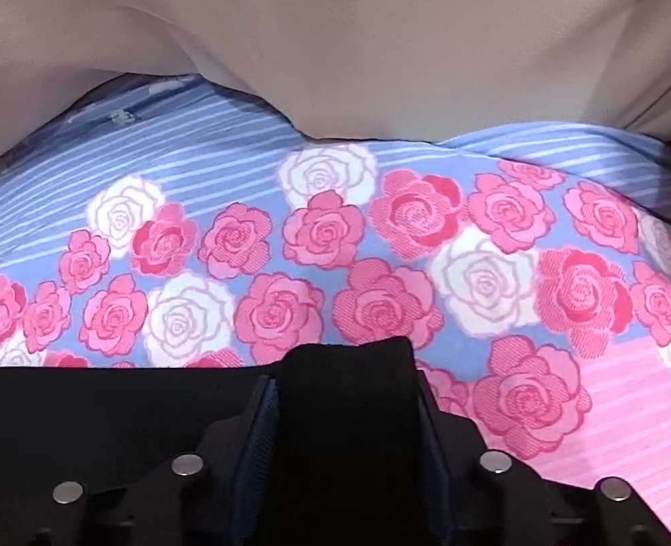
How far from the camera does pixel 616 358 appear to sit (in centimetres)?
11.1

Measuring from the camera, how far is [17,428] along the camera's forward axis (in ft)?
0.382

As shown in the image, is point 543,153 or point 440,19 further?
point 543,153

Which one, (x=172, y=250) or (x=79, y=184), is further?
(x=79, y=184)

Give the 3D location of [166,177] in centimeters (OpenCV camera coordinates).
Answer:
(-7.8, -4.4, 17.7)

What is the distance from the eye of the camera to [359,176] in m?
0.159

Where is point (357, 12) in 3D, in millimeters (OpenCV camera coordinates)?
(7, -86, 117)

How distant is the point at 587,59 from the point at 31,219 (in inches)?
11.20

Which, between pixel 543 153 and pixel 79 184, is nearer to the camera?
pixel 543 153

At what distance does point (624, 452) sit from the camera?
97mm

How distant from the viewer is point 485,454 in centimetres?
7.4

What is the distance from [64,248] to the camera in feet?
0.558

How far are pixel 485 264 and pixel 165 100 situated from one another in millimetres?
187

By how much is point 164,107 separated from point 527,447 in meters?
0.228

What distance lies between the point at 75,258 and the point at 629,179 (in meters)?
0.250

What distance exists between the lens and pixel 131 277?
0.156 metres

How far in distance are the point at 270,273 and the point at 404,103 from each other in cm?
8.6

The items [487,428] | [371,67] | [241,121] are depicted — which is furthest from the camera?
[241,121]

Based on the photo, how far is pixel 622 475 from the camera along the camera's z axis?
94 mm

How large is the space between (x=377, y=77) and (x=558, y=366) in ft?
0.394

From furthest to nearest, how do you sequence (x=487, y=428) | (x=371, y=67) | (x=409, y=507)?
1. (x=371, y=67)
2. (x=487, y=428)
3. (x=409, y=507)

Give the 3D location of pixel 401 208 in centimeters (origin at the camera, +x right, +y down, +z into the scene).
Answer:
(2.4, -2.4, 14.9)

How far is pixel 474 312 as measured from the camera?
0.417 feet
